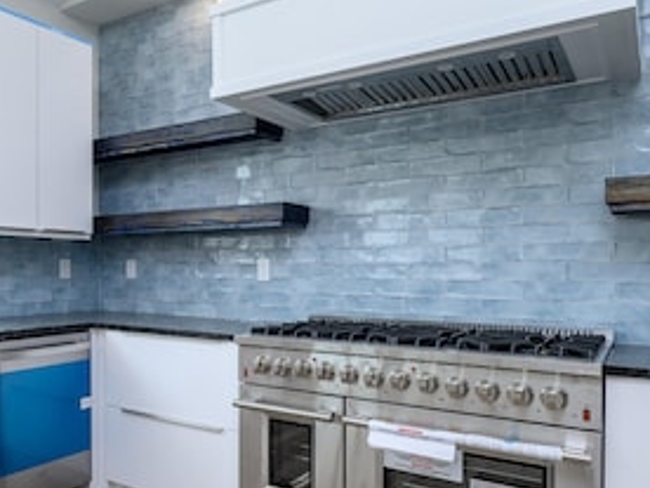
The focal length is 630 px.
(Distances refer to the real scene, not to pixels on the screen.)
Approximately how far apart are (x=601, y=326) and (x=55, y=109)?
8.92 feet

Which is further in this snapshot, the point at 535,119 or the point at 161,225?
the point at 161,225

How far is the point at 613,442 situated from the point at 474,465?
0.40 m

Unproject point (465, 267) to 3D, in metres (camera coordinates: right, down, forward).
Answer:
(0.55, 0.11, 2.86)

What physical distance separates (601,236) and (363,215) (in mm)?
952

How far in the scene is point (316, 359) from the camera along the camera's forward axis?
2.40 metres

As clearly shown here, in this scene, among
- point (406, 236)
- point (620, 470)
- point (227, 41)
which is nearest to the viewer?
point (620, 470)

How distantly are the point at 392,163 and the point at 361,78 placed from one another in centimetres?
68

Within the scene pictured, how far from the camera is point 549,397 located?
2.07 m

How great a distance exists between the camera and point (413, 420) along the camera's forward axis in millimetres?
2241

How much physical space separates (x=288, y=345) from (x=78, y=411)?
1.23 m

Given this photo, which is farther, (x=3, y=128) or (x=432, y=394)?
(x=3, y=128)

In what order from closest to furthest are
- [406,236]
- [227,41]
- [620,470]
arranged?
[620,470]
[227,41]
[406,236]

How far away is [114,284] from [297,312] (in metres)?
1.32

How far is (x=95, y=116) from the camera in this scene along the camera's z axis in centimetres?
395

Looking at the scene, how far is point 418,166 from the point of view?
297cm

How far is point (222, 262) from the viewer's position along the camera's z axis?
3.45 metres

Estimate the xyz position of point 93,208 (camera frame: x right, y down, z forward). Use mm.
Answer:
(-1421, -217, 3638)

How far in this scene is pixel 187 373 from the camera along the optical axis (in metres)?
2.75

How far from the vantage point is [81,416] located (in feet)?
9.59

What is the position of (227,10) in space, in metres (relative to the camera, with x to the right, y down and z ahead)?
(-0.41, -0.92, 2.53)

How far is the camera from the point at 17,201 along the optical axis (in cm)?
298

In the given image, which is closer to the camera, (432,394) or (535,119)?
(432,394)
